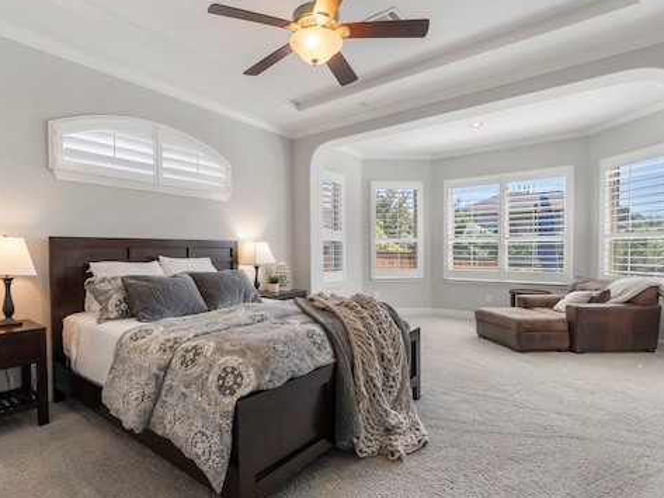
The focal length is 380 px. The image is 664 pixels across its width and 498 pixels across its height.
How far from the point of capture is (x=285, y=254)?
17.3 feet

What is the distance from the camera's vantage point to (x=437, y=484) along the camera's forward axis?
2020 mm

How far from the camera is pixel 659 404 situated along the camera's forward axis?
323 cm

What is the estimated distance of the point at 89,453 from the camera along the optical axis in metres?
2.10

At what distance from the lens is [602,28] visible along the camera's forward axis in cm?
319

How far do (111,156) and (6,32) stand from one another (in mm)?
1078

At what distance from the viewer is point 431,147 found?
6.74m

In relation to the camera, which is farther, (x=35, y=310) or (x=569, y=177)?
(x=569, y=177)

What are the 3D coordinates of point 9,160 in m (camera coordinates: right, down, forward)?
(-2.42, -0.66, 2.62)

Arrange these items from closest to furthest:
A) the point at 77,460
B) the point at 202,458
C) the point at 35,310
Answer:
the point at 202,458
the point at 77,460
the point at 35,310

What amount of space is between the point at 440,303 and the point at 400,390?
192 inches

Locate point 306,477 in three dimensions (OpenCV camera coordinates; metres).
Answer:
(-0.15, 1.24, 2.02)

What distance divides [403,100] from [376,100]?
0.94 ft

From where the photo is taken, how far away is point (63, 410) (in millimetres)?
2660

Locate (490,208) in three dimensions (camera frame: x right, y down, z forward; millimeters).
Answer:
(2603, -667, 6843)

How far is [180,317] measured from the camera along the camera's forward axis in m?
2.59

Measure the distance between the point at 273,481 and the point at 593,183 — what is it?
6.19 m

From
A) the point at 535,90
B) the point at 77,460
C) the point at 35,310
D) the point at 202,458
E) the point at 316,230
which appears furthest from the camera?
the point at 316,230

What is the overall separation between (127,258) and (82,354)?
1.04m

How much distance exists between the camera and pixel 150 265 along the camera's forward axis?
3.21m

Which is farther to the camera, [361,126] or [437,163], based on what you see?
[437,163]

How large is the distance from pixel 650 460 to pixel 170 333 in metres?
2.82

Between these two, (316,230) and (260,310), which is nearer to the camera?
(260,310)
